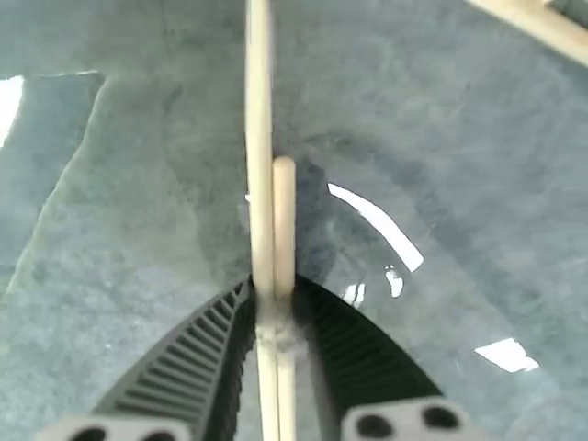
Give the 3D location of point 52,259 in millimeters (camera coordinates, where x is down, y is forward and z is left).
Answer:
(10, 112, 64)

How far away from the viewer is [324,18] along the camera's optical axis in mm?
87

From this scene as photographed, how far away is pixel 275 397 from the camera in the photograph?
0.132m

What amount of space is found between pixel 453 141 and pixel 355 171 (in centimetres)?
2.5

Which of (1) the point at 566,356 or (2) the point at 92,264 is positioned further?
(1) the point at 566,356

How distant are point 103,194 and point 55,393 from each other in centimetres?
7.8

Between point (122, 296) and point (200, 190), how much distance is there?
1.63 inches

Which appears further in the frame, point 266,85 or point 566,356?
point 566,356

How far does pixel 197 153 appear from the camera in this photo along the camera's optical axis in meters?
0.100

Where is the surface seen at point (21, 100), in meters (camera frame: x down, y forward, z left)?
(-0.026, 0.091, 0.060)

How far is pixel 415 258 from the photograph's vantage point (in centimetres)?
11.8

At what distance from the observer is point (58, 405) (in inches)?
5.51

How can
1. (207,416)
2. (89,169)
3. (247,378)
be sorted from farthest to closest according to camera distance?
(247,378) > (89,169) > (207,416)

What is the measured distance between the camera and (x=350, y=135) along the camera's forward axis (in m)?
0.099

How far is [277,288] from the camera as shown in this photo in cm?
11.2

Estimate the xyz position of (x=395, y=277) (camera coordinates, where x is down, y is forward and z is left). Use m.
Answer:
(0.017, 0.121, -0.030)

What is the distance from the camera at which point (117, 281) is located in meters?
0.116

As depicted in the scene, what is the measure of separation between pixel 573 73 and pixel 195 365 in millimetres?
108

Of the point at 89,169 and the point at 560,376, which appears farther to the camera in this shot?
the point at 560,376

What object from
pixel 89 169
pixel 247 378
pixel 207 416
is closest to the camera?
pixel 207 416

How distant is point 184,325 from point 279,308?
27 mm

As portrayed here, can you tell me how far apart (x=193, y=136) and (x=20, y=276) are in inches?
2.52

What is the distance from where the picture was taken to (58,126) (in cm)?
9.5
